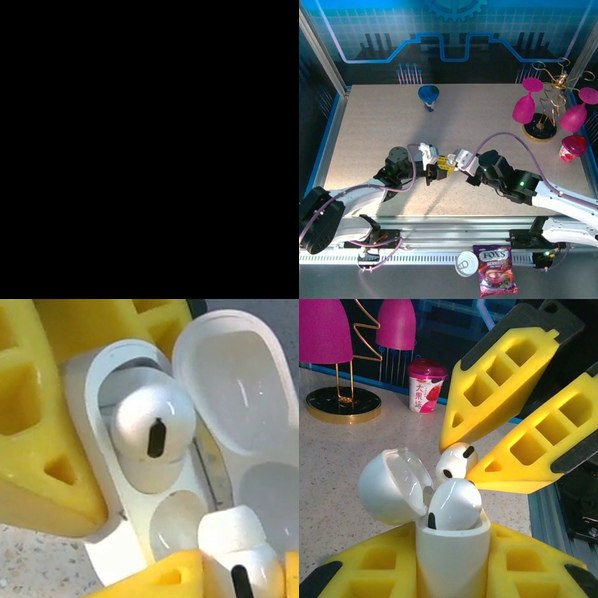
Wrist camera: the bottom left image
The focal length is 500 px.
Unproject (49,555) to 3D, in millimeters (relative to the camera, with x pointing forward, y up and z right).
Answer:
(289, -56, -52)

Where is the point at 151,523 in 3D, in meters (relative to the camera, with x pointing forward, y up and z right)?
(0.096, -0.013, 0.001)

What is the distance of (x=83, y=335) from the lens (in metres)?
0.12

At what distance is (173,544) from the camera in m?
0.10

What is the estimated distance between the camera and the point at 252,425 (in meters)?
0.10

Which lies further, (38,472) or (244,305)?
(244,305)

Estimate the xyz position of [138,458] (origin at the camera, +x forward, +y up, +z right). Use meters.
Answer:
(0.090, -0.002, -0.002)

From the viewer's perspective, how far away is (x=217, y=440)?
97mm

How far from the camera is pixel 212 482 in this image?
0.10 metres

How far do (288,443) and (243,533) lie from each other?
1.9 cm

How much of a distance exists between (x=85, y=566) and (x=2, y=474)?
0.687 ft

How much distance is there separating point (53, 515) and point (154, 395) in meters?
0.03

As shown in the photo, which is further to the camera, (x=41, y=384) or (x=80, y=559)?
(x=80, y=559)

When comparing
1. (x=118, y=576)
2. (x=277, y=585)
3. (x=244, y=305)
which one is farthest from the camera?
(x=244, y=305)

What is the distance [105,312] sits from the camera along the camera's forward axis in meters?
0.11

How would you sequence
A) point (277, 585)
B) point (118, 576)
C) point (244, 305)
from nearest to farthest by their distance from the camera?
1. point (277, 585)
2. point (118, 576)
3. point (244, 305)

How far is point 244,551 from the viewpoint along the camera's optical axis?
0.09 m

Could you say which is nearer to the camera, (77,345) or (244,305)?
(77,345)

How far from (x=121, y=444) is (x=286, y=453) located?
3.2 centimetres

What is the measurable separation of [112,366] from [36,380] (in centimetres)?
1.3

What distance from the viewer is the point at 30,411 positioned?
0.09m

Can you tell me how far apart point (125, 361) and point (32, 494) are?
28 millimetres

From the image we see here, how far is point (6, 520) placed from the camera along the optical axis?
0.10m
